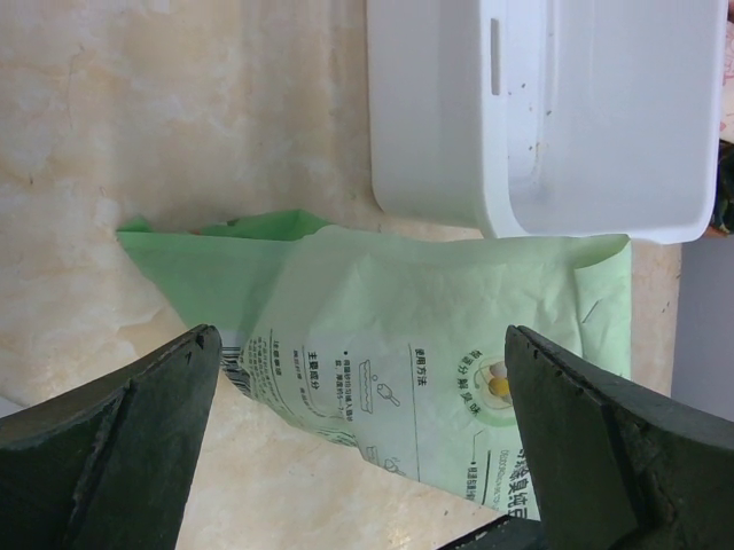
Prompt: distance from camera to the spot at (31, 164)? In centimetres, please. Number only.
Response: 26.0

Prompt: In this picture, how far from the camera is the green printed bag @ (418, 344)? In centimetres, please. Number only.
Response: 21.2

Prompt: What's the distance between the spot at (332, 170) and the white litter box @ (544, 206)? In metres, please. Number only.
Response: 0.252

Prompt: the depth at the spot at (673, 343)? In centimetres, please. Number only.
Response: 77.8

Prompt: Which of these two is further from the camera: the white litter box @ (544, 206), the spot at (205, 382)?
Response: white litter box @ (544, 206)

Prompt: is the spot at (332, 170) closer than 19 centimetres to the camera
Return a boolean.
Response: False

